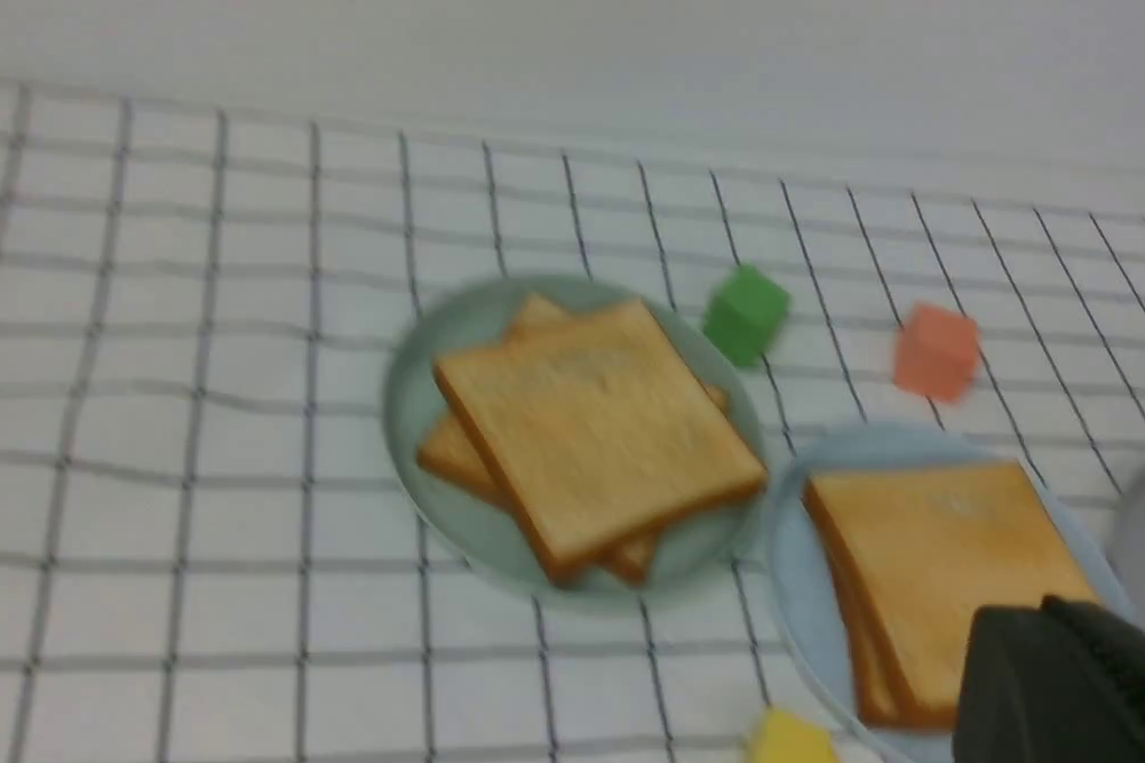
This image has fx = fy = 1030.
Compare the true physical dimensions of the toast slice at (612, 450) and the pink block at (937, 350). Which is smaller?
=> pink block
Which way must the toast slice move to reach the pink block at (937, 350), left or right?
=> right
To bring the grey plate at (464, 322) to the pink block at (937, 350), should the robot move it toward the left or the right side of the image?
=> right
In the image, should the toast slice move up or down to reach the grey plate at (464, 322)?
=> up
